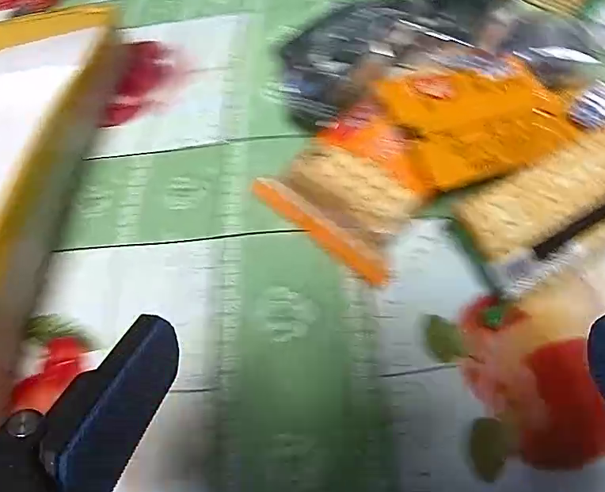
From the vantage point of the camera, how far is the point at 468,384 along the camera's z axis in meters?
0.163

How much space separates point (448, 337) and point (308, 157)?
0.093 m

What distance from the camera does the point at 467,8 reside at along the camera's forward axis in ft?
0.825

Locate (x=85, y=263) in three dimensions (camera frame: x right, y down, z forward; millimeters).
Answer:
(-99, 10, 207)

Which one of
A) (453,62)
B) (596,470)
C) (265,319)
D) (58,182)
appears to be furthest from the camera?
(453,62)

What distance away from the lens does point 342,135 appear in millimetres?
208

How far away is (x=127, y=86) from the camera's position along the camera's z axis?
0.911 ft

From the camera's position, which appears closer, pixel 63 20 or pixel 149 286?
pixel 149 286

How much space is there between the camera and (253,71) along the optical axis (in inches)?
10.77

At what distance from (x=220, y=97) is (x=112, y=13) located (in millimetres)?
89

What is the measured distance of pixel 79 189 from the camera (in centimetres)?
23.3

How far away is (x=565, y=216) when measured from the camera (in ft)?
0.540

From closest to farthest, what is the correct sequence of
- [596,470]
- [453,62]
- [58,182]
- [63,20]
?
[596,470], [58,182], [453,62], [63,20]

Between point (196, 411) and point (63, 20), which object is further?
point (63, 20)

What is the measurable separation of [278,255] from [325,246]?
0.021 meters

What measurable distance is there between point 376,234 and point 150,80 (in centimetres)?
18.2

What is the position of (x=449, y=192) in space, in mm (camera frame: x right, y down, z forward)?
(65, -23, 209)

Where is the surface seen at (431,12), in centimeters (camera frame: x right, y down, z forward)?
(7.3, -13.6, 25.4)

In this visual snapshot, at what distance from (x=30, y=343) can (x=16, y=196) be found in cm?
6.2

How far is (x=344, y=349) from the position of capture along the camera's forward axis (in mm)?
176

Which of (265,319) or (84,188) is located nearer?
(265,319)

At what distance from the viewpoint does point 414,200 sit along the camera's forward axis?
187mm

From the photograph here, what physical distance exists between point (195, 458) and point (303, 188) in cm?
11.4
